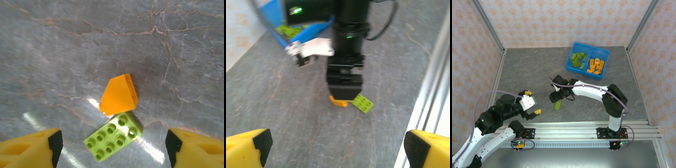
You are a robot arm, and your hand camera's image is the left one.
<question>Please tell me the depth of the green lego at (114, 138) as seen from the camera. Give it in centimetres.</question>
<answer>About 14.9 centimeters</answer>
